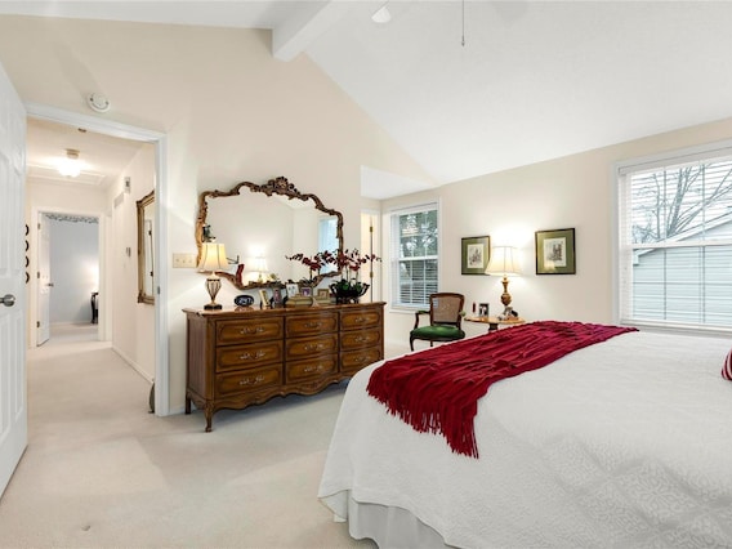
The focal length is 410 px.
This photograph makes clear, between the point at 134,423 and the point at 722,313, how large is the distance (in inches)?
186

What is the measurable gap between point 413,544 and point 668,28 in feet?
11.5

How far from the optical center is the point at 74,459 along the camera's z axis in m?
2.40

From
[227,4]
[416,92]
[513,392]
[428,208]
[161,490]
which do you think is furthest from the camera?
[428,208]

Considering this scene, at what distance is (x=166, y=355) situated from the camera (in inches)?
125

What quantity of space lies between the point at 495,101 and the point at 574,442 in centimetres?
350

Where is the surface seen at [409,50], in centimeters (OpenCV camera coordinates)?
(39, -199, 362)

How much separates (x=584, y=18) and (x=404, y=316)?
414cm

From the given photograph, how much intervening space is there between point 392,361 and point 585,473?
0.84 meters

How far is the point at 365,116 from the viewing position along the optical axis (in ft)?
14.9

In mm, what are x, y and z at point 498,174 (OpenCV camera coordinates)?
(1560, -1178, 4795)

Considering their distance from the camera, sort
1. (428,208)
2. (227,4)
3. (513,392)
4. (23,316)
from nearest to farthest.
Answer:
(513,392), (23,316), (227,4), (428,208)

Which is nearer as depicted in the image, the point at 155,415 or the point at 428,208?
the point at 155,415

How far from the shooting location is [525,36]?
3.14m

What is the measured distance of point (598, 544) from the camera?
0.99 m

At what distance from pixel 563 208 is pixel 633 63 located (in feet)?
4.85

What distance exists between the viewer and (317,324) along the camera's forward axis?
341cm

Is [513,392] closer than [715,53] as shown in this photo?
Yes

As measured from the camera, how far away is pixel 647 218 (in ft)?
12.4

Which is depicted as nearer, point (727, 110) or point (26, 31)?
point (26, 31)

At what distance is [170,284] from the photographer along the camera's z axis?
3203 millimetres

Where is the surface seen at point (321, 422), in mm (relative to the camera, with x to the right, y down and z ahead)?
(-327, 1087, 2998)

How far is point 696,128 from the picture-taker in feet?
11.2
